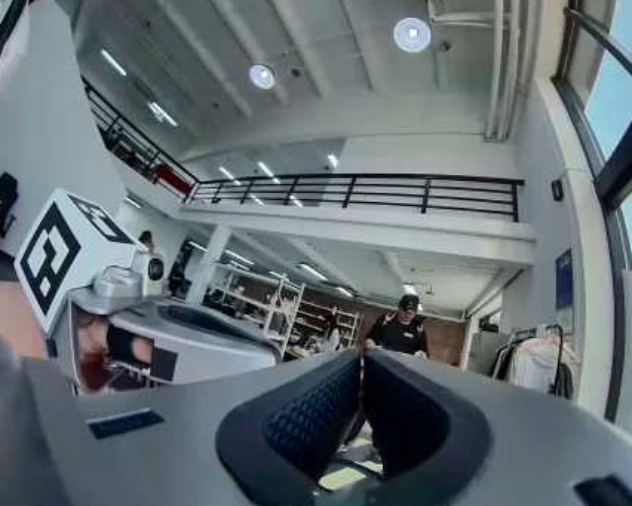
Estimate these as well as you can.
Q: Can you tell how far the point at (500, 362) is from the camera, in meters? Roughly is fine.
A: 1.44 meters.
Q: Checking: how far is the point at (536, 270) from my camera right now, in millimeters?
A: 1848 millimeters.
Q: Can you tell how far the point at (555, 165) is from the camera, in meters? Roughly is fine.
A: 1.45 meters.
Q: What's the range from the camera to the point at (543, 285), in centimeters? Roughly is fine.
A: 161 centimeters.
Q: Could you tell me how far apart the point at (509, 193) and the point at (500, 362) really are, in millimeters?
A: 2700 millimeters.
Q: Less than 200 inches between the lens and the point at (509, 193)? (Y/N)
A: Y.
